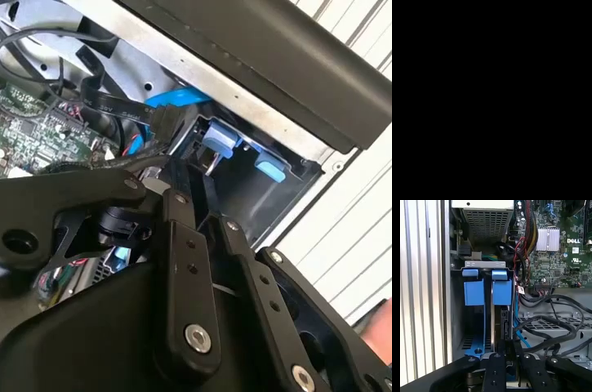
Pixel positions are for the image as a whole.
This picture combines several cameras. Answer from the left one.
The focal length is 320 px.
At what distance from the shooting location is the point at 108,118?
0.988ft

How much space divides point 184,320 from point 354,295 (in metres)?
0.425

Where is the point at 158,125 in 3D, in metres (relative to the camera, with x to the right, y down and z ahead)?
(-0.014, -0.026, 0.120)

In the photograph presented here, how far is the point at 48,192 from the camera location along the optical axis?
85mm

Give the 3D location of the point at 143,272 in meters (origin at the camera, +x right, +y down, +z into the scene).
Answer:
(-0.014, 0.020, 0.085)

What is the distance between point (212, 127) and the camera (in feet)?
0.545

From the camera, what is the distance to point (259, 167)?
0.561 feet

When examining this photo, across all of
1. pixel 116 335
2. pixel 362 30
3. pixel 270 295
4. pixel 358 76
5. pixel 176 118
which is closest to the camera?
pixel 116 335

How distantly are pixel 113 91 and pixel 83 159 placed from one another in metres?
0.130

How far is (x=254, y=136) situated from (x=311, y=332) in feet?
0.322

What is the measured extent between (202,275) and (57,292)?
0.932ft

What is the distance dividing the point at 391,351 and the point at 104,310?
65.8 centimetres

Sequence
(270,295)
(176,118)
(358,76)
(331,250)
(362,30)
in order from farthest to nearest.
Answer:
(331,250) → (362,30) → (358,76) → (176,118) → (270,295)

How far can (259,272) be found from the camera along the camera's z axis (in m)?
0.099

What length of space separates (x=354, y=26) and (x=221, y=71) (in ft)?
0.685

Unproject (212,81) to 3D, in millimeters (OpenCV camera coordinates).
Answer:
(7, -50, 141)

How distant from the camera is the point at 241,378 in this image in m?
0.071

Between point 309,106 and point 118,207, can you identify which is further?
point 309,106

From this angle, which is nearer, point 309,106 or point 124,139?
point 309,106

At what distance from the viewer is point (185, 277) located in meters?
0.080

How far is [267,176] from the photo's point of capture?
0.225 m

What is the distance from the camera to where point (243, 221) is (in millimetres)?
223

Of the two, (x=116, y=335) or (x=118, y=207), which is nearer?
(x=116, y=335)
